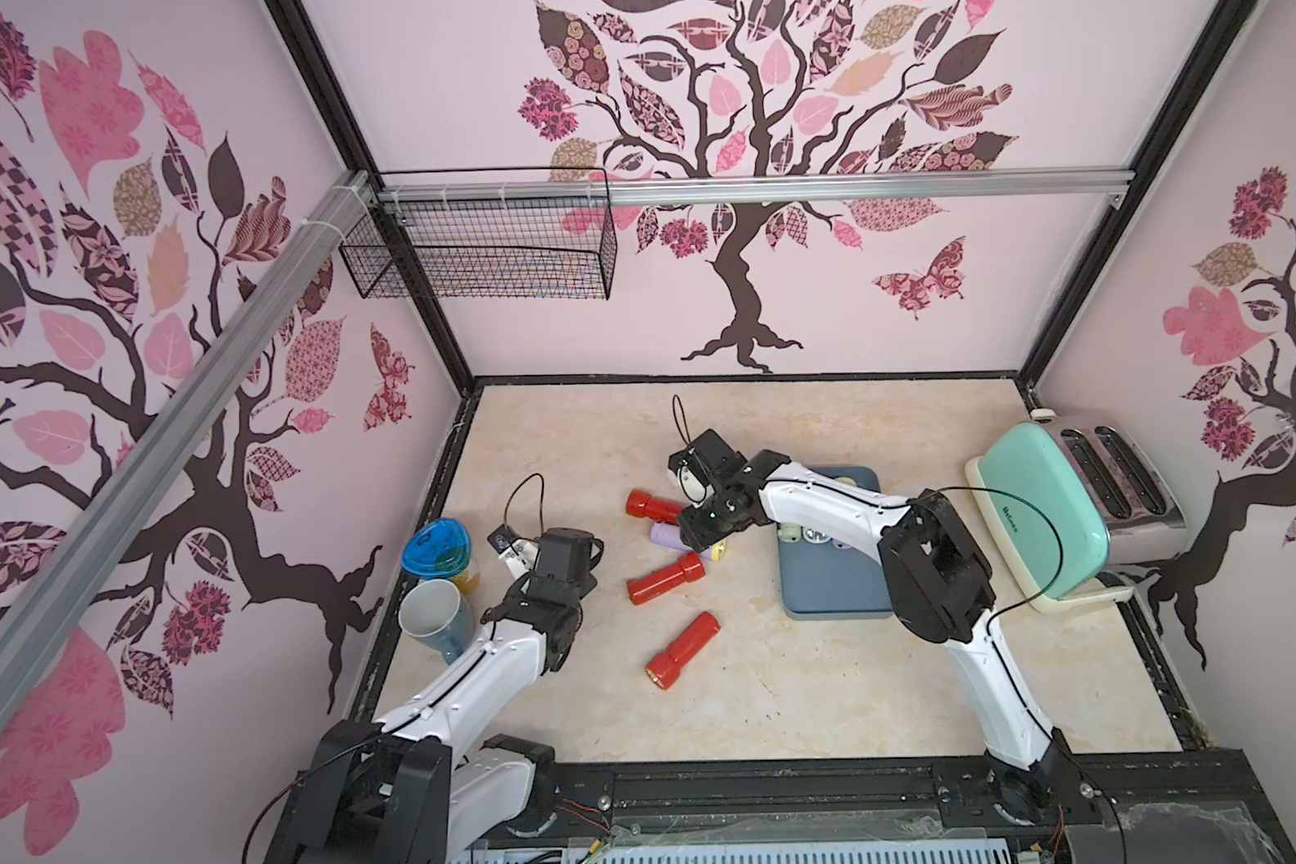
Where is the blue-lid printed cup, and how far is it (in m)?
(440, 547), 0.879 m
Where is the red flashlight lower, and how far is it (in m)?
(662, 673), 0.822 m
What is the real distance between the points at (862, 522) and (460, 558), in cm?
59.5
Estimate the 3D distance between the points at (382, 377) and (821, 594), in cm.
80.0
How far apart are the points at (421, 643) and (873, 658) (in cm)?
63.9
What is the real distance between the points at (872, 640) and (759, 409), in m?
0.499
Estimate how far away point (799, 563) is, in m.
0.970
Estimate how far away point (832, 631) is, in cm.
90.0
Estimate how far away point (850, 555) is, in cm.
96.4
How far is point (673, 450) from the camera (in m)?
1.124
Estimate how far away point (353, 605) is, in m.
0.910
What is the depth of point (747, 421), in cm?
117.0
